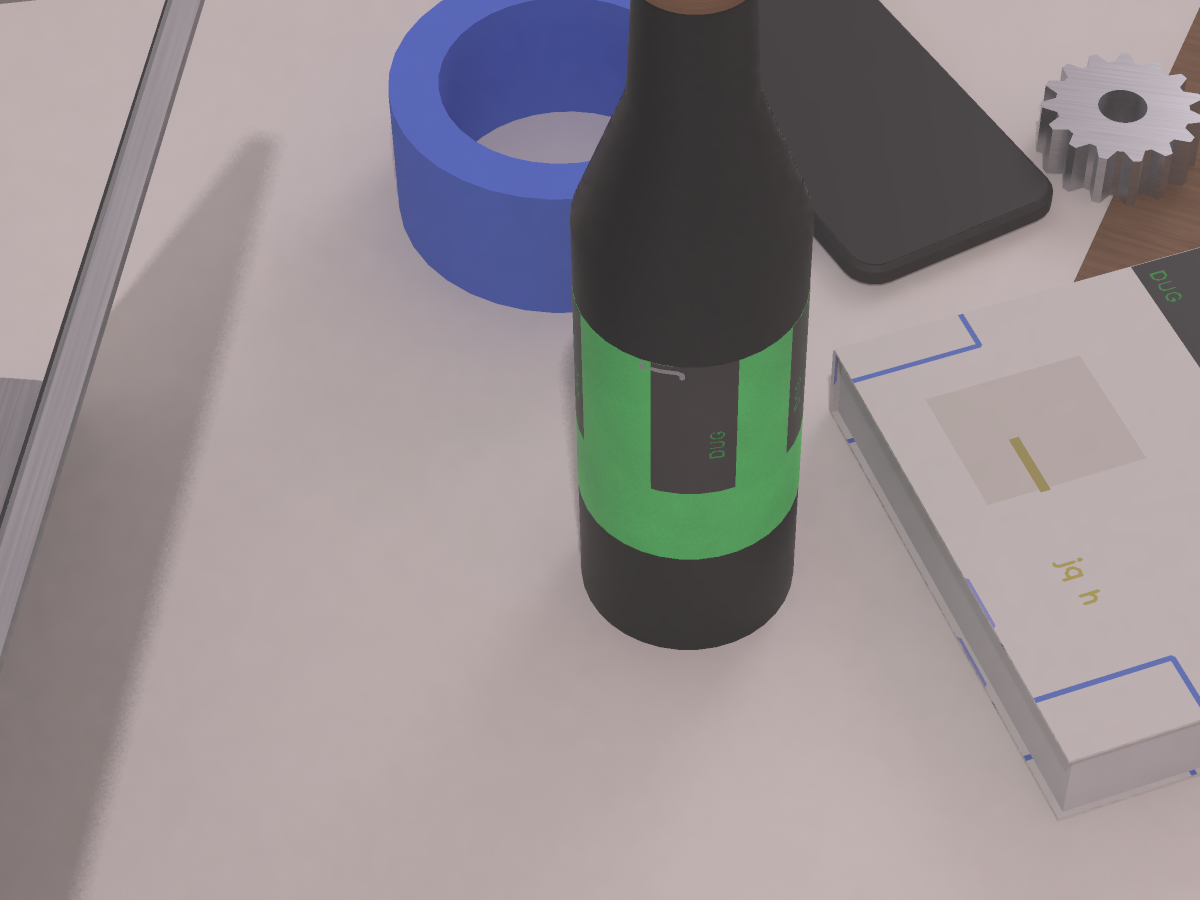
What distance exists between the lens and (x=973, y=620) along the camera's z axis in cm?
76.4

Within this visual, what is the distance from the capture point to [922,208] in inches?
34.50

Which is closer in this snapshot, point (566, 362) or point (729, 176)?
point (729, 176)

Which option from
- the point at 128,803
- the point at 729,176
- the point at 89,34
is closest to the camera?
the point at 729,176

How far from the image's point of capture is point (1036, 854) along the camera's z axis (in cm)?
73.0

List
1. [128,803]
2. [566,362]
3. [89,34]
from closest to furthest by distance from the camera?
[128,803], [566,362], [89,34]

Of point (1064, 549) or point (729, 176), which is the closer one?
point (729, 176)

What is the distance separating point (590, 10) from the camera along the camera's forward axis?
88.7cm

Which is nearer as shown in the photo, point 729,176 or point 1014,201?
point 729,176

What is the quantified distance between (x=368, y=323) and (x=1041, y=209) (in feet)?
0.698

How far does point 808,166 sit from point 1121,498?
174 mm

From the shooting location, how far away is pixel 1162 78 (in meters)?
0.898

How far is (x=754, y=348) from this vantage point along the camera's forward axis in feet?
2.262

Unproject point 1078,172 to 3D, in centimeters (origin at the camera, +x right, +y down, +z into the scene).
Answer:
(15.1, -8.7, 88.6)

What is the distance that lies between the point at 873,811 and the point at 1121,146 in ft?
0.825

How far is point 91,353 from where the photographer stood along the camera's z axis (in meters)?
0.575

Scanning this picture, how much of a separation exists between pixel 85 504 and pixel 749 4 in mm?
283

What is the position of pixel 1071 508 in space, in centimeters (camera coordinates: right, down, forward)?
(12.9, 1.6, 77.1)

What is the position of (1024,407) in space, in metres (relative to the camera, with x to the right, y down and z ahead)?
(0.120, -0.012, 0.795)

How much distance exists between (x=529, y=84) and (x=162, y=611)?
0.227 m

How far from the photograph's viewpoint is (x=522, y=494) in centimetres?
81.3

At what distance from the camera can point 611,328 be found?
0.689 metres

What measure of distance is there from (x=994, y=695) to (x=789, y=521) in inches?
2.87
